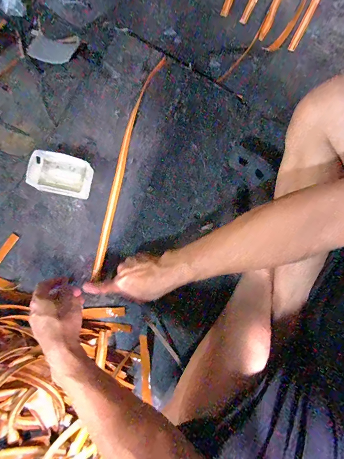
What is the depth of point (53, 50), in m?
0.58
